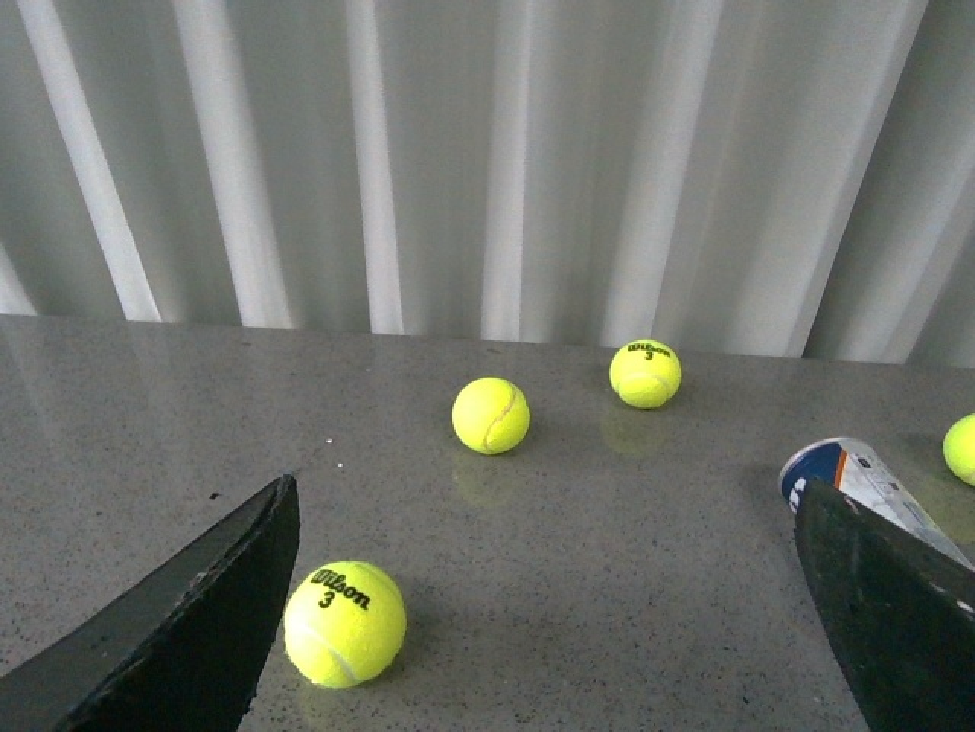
Query: From the tips of the fingers, how far forward along the approach axis is the can at (x=853, y=475)? Reply in plain English.
Result: The approach depth from the fingertips to the can at (x=853, y=475) is about 22.4 centimetres.
Query: Which side would I find the can at (x=853, y=475) on relative to my fingers, left or right? Reply in plain English.
Result: The lateral correction needed for the can at (x=853, y=475) is to the right.
